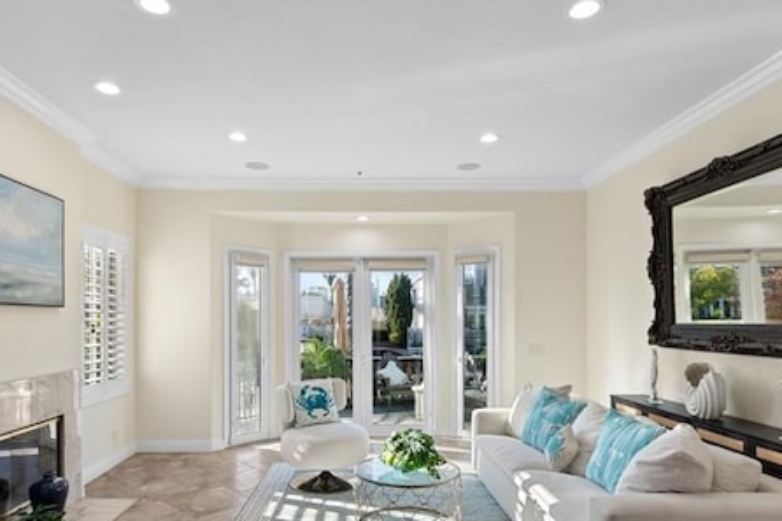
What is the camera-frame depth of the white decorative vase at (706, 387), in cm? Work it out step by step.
Edges: (706, 363), (706, 419)
Real size across the line of sight ≈ 37.6 cm
Size in the image = 419 - 363 = 56 px
Focal length ≈ 500 px
Depth = focal length · real size / size in the image = 500 · 37.6 / 56 = 335.7 cm
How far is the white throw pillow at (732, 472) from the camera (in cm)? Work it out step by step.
Edges: (713, 469), (762, 469)
Real size across the line of sight ≈ 23.4 cm
Size in the image = 762 - 713 = 49 px
Depth = focal length · real size / size in the image = 500 · 23.4 / 49 = 238.8 cm
